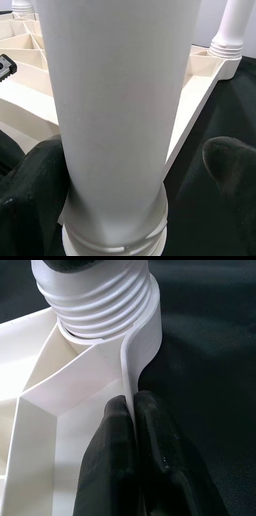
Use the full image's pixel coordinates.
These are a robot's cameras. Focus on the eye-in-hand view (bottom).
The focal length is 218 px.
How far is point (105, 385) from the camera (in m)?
0.141
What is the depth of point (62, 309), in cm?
9.9
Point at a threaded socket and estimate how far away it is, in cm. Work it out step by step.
Pixel: (101, 308)
Endpoints: (45, 299), (149, 299)
Size in the image = 149 - 45 = 104 px
True size ≈ 4.7 cm
Depth = focal length · true size / size in the image = 218 · 4.7 / 104 = 9.9 cm
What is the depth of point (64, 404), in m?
0.145
